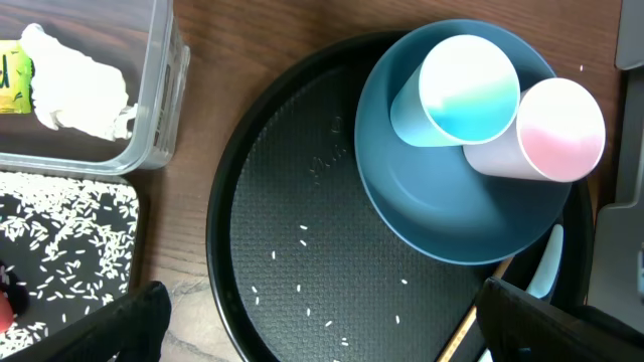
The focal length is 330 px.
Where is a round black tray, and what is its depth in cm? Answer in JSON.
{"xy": [287, 185], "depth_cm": 28.4}
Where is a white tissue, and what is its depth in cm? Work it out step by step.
Position in the image: (78, 96)
Endpoints: (52, 128), (91, 58)
Apparent size = √((91 − 52)² + (128 − 58)²) = 80 px
True size ≈ 5.9 cm
Distance from the camera = focal length × true size / apparent size = 330 × 5.9 / 80 = 24.3 cm
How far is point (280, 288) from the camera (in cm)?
27.8
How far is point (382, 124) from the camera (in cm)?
29.4
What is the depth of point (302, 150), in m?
0.288
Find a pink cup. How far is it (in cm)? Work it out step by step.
Position in the image: (548, 149)
Endpoints: (517, 114), (575, 179)
Apparent size = √((575 − 517)² + (179 − 114)²) = 87 px
True size ≈ 6.4 cm
Distance from the camera = focal length × true size / apparent size = 330 × 6.4 / 87 = 24.3 cm
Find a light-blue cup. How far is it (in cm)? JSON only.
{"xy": [455, 106], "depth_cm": 26.3}
